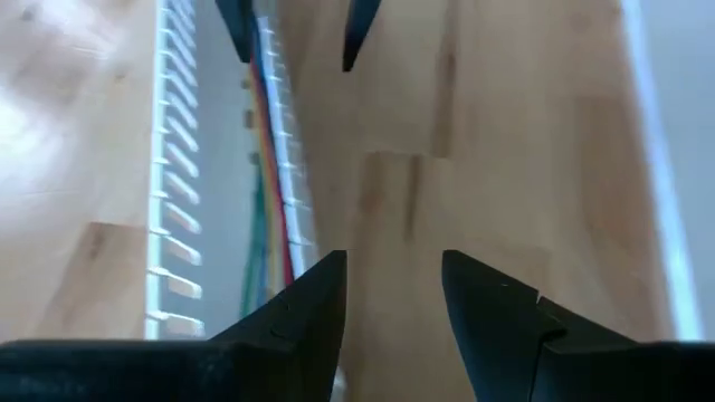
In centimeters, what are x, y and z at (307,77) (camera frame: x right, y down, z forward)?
(-3.0, -7.2, 20.7)

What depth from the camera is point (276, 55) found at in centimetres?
21.5

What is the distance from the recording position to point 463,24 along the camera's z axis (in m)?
0.217

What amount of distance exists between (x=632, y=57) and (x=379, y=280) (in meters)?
0.189

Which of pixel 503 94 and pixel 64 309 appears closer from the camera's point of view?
pixel 64 309

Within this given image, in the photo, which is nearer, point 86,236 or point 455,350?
point 455,350

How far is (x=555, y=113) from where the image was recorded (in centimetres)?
18.7

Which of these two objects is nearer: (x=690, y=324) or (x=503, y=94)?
(x=690, y=324)

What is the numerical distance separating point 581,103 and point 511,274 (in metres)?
0.104

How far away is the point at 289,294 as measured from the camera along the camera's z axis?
7.4 cm

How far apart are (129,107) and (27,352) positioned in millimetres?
211

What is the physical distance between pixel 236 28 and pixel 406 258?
12.5 cm

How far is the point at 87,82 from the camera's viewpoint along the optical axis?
21.7 cm

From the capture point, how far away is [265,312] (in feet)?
0.218

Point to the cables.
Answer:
(267,191)

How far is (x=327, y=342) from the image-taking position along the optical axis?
7.5 centimetres

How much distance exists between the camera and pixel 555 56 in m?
0.203

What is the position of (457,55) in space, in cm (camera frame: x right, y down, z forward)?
(5.6, -8.6, 20.7)
